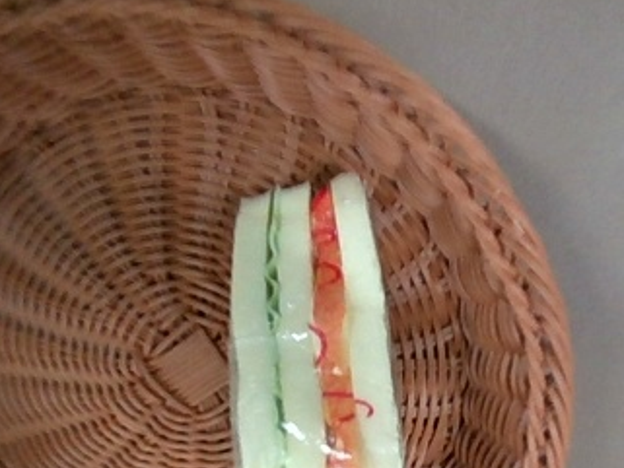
Relative to the camera, the spot at pixel [593, 414] sits at a depth of 0.299 m.
The estimated distance from the spot at pixel [593, 414] to the spot at pixel [166, 82] is 0.213 m.
The distance of the spot at pixel [512, 401] from the spot at pixel [465, 76] is about 0.121 m.
The z-distance from the camera to the spot at pixel [512, 401] is 0.261 m.
The spot at pixel [619, 70] sits 0.270 m from the camera.
The Euclidean distance from the spot at pixel [220, 59] to the spot at pixel [619, 70] measures 0.142 m.
